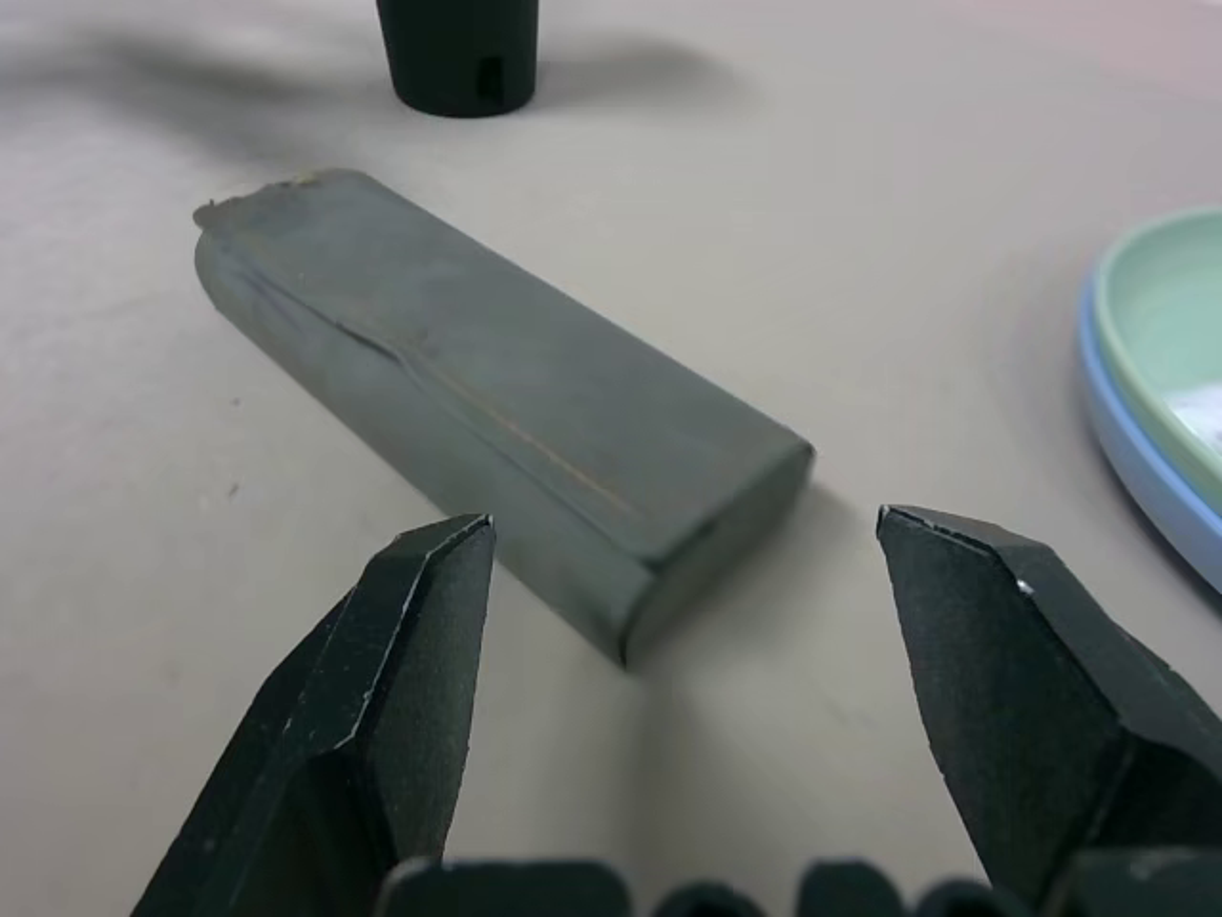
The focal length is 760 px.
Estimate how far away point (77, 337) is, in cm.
18.3
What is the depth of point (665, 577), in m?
0.126
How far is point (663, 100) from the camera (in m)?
0.296
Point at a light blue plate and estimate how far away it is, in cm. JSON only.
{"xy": [1186, 520], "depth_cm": 14.6}
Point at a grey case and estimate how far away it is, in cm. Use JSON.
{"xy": [625, 478], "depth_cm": 13.7}
